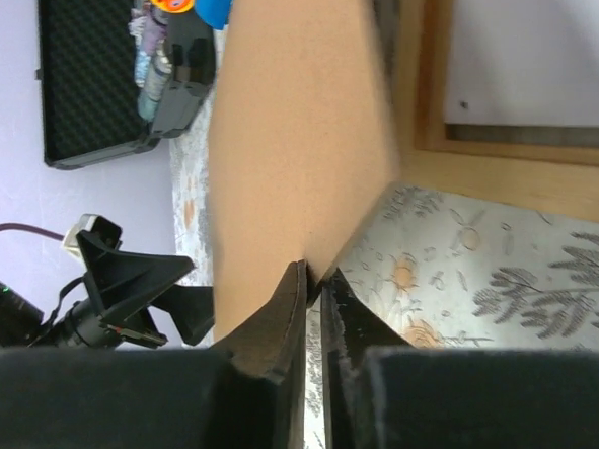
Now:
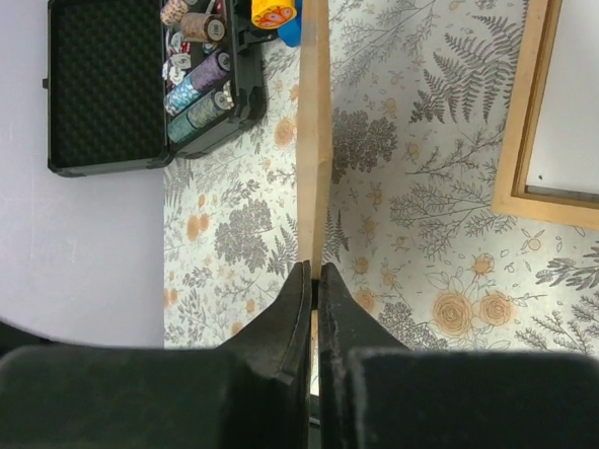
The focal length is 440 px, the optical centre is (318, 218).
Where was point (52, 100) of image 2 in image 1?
[45, 91]
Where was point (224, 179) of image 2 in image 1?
[199, 158]
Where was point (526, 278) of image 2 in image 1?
[460, 302]
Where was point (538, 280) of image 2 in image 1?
[478, 308]
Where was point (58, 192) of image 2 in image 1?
[66, 185]
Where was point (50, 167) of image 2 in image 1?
[46, 162]
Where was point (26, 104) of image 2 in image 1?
[26, 99]
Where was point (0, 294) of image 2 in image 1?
hidden
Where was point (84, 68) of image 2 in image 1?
[72, 52]
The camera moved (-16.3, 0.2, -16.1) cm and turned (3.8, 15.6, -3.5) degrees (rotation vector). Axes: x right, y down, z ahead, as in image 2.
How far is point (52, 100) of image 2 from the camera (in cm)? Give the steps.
In image 1: (45, 91)
Lens distortion: small
With the camera's turn undone = (45, 91) rotated by (-3.8, -15.6, 3.5) degrees = (-141, 71)
Parallax in x = -141 − 52 = -193 px
Pixels from centre = -141 − 318 = -459 px
Depth = (focal length × move right − pixels from centre × move ahead) ÷ parallax = (440 × (-16.3) − (-459) × (-16.1)) ÷ (-193) = (-7172 − 7389.9) ÷ (-193) = -14561.9 ÷ (-193) = 75.5 cm
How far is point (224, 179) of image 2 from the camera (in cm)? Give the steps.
In image 1: (199, 158)
Lens distortion: small
With the camera's turn undone = (199, 158) rotated by (-3.8, -15.6, 3.5) degrees = (62, 170)
Parallax in x = 62 − 224 = -162 px
Pixels from centre = 62 − 318 = -256 px
Depth = (focal length × move right − pixels from centre × move ahead) ÷ parallax = (440 × (-16.3) − (-256) × (-16.1)) ÷ (-162) = (-7172 − 4121.6) ÷ (-162) = -11293.6 ÷ (-162) = 69.7 cm
